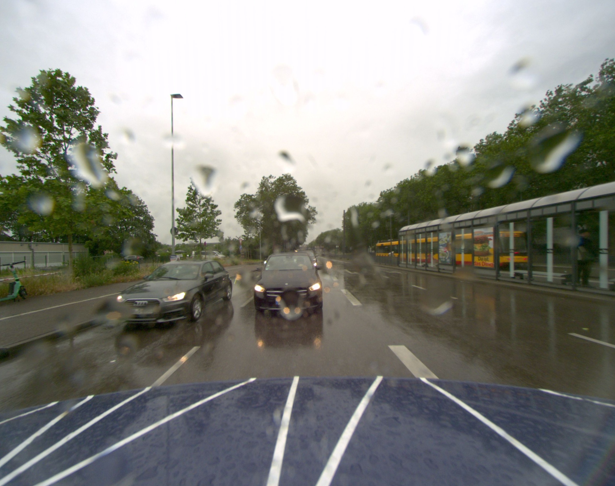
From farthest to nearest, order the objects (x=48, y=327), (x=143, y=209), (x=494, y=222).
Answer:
1. (x=143, y=209)
2. (x=494, y=222)
3. (x=48, y=327)

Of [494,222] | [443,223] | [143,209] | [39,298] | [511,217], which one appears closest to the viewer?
[39,298]

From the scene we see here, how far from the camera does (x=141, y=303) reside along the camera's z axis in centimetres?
487

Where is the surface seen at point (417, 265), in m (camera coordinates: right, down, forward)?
(7.51, 1.57, 17.27)

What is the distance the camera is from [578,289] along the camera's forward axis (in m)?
7.98

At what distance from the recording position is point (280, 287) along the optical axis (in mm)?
5769

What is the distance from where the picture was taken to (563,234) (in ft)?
183

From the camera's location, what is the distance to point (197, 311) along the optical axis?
563 centimetres

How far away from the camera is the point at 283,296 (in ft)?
18.6

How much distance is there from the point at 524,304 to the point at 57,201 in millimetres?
18819

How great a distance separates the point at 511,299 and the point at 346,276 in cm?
835

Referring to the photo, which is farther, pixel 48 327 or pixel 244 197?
pixel 244 197

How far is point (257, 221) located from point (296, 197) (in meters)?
9.81

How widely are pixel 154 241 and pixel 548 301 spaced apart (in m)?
58.9

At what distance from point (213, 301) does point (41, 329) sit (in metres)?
3.59

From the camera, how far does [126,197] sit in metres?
11.0

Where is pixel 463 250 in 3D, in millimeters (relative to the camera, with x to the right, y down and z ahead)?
(7661, 379, 12536)

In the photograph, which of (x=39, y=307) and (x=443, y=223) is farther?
(x=443, y=223)

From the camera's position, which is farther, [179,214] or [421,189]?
[421,189]

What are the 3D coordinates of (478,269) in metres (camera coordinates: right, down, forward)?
(7.73, 1.20, 11.52)

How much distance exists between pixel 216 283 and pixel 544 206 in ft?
36.2

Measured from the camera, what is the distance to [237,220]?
51.7 m

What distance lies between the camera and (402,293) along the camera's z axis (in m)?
9.35
